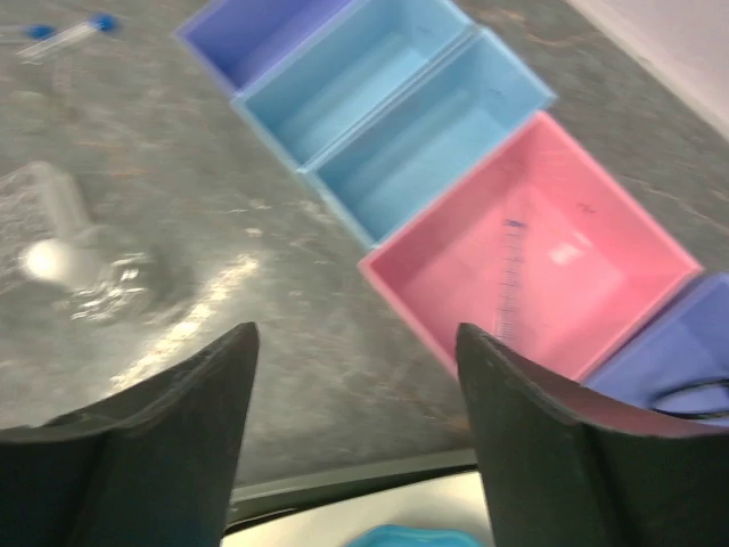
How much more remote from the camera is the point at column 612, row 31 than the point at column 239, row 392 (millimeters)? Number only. 277
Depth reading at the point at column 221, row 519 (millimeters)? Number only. 112
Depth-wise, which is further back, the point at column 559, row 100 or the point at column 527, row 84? point at column 559, row 100
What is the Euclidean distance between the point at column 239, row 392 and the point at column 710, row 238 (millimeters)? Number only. 406
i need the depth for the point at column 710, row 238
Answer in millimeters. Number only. 366
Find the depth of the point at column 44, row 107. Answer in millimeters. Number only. 401
